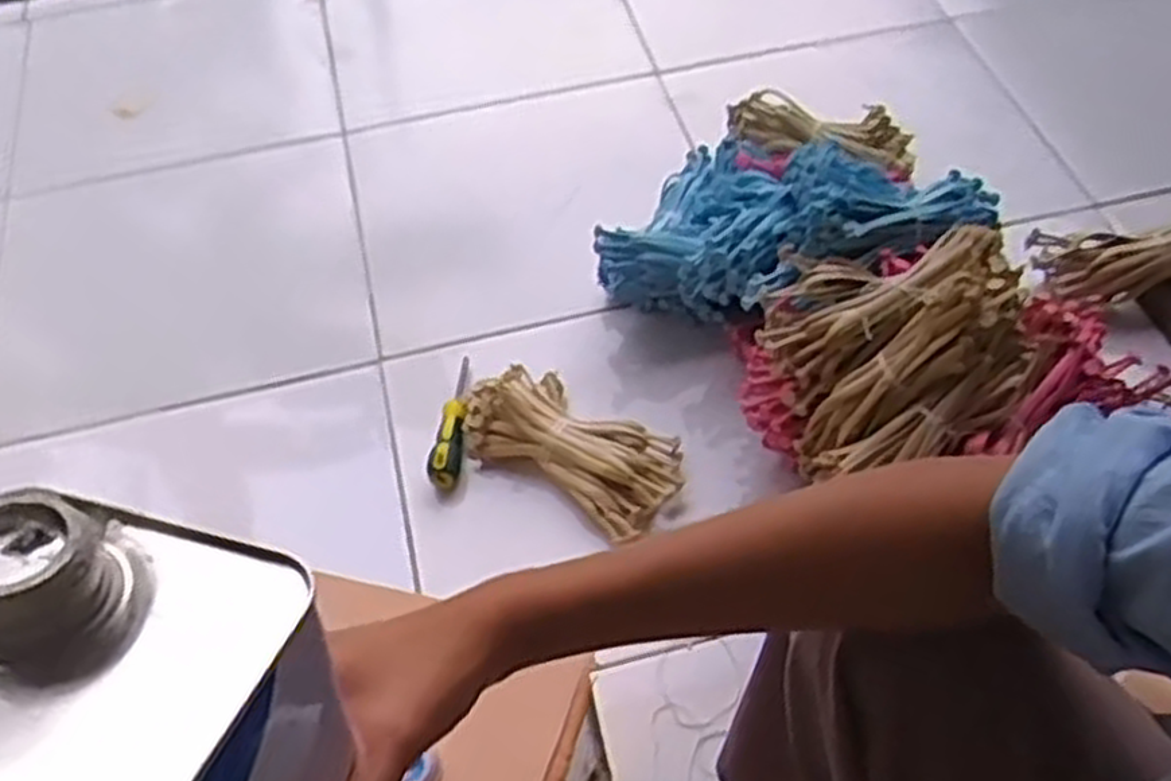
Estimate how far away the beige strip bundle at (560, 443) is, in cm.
95.4
